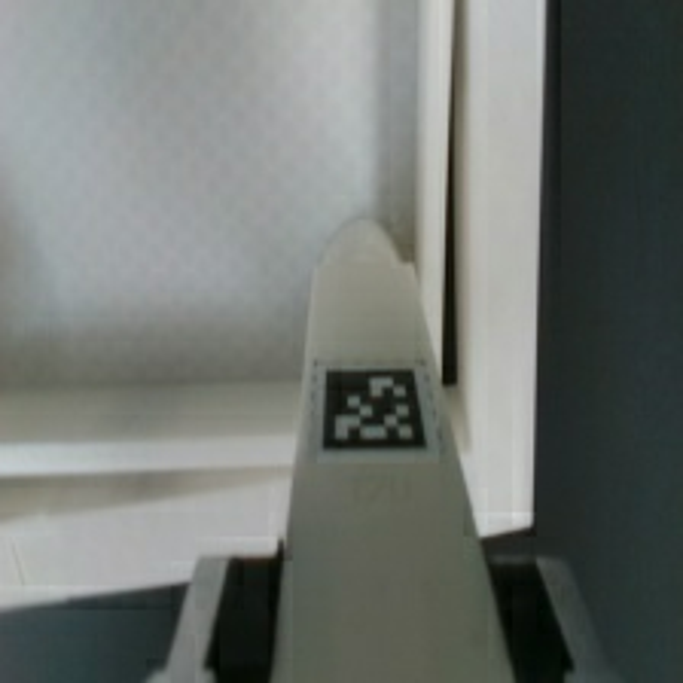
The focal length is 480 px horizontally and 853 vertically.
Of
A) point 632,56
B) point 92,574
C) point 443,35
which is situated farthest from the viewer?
point 92,574

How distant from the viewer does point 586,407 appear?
18.6 centimetres

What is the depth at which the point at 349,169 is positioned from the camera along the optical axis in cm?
16.8

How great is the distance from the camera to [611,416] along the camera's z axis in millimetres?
186

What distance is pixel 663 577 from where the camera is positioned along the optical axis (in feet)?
0.66

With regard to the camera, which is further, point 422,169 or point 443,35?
point 422,169

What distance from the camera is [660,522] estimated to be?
0.642 feet

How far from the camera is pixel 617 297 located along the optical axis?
0.18m

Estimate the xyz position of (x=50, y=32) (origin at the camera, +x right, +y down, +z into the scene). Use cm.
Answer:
(-10.0, -5.8, 16.3)

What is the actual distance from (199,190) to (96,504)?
74 millimetres

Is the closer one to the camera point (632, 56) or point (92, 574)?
point (632, 56)

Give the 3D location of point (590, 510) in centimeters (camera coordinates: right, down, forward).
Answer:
(9.8, 4.0, 19.6)

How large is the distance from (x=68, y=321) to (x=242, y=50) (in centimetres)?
9.0

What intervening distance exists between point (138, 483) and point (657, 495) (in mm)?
200

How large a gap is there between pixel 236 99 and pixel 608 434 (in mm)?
157

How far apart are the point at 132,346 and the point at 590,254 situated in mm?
171

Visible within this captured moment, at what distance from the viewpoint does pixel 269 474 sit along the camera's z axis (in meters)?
0.17

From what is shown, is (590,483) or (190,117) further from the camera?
(590,483)

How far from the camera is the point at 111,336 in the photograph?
0.608ft

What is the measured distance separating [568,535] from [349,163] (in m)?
0.12

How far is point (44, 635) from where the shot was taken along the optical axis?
221 mm

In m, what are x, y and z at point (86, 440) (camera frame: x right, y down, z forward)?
(-0.094, 0.021, 0.176)

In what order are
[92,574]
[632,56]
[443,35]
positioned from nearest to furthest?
1. [443,35]
2. [632,56]
3. [92,574]
